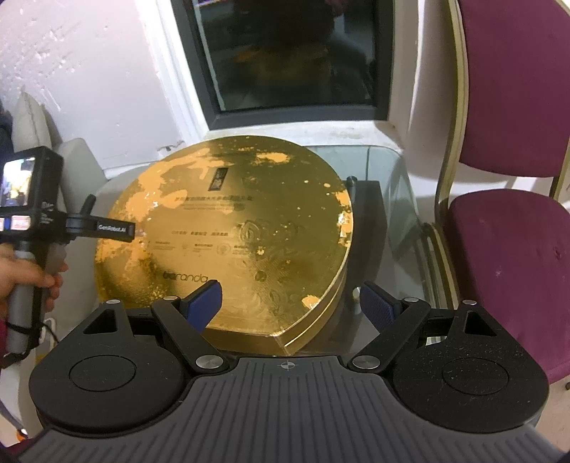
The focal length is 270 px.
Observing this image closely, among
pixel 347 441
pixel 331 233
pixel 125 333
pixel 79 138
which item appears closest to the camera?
pixel 347 441

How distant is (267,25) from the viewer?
0.47 metres

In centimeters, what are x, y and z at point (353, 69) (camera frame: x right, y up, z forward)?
(14.5, 36.4, 53.3)

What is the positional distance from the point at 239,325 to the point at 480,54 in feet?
1.73

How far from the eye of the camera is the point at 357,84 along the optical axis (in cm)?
56.2

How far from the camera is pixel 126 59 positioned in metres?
0.41

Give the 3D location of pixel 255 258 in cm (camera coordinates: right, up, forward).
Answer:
(-3.8, -3.4, 27.7)

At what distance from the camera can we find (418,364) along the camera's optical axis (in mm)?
53

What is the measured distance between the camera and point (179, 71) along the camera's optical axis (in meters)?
0.51

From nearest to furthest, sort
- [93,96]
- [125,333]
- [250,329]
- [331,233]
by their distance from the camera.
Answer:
[125,333]
[250,329]
[331,233]
[93,96]

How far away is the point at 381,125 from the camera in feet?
2.02

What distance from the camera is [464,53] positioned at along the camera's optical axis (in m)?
0.30

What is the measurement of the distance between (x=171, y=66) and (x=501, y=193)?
753mm

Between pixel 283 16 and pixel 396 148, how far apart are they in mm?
397

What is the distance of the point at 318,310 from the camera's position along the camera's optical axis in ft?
0.84

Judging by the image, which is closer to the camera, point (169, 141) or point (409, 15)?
point (409, 15)

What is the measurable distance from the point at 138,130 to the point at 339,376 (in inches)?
27.53

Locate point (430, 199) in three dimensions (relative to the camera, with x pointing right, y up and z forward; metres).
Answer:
(0.360, 0.066, 0.621)

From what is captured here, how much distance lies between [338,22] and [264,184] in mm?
420

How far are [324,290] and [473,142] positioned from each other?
0.40 meters

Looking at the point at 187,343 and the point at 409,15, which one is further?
the point at 409,15

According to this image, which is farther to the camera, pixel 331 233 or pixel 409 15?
pixel 409 15

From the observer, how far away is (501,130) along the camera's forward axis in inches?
14.02
